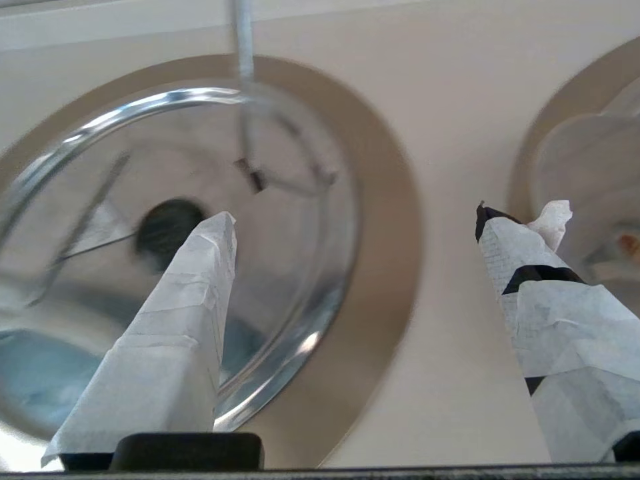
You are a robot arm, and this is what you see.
Operator: Guess how far pixel (409, 422) is from the lens. In cm, please. Tell me briefly.
Robot: 17.8 cm, roughly.
Operator: Pixel (548, 25) and pixel (511, 156): which is further from the camera? Tell me briefly.
Robot: The more distant is pixel (548, 25).
Operator: Say how much deeper pixel (415, 39) sits than pixel (382, 227). In cm, please. Tell me briefly.
Robot: By about 6.4 cm.
Operator: quick q: pixel (523, 211) under 32 cm from the cam?
Robot: yes
Operator: Pixel (502, 194) — depth (cm)? Tell me briefly.
Robot: Somewhere near 22.2 cm.
